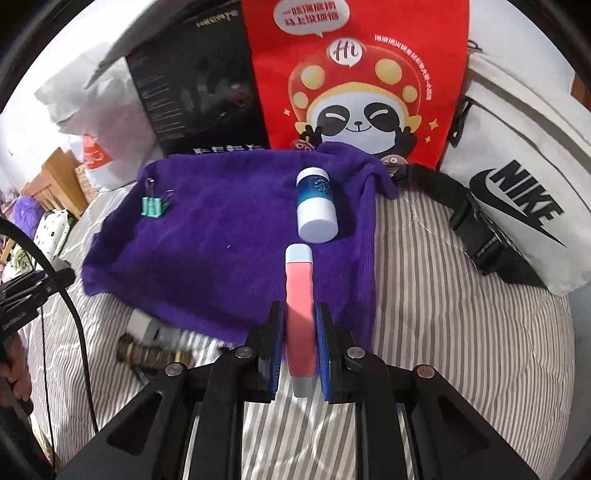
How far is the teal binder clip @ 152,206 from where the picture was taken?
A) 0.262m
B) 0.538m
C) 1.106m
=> A
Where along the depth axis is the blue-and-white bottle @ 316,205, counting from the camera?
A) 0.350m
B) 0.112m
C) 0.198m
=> C
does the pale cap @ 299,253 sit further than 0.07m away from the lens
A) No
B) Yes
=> B
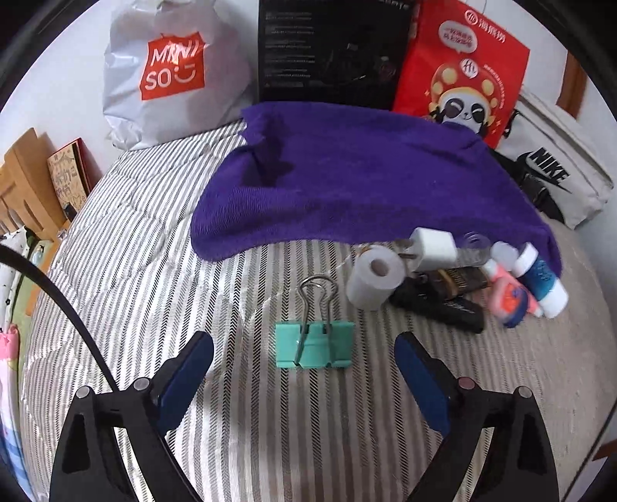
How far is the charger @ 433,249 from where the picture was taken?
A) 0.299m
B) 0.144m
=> B
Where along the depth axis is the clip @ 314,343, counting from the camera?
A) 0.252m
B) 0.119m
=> B
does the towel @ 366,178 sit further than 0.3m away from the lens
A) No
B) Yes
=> A
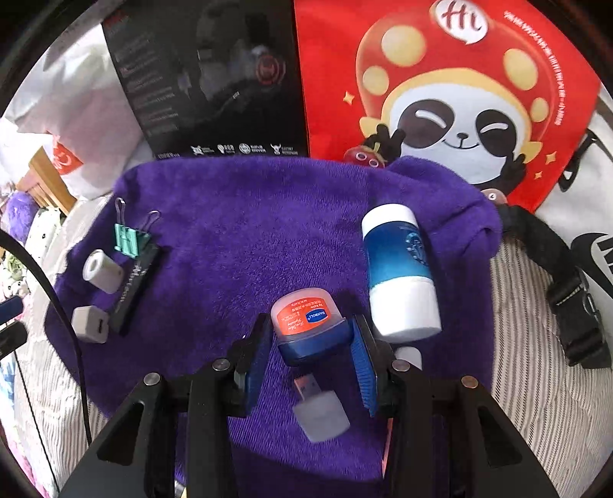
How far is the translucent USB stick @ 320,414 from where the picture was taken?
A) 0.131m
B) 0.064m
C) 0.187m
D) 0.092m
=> D
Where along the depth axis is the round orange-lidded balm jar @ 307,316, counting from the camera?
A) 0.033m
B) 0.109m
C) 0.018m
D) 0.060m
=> B
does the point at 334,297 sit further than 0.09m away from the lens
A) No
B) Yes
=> B
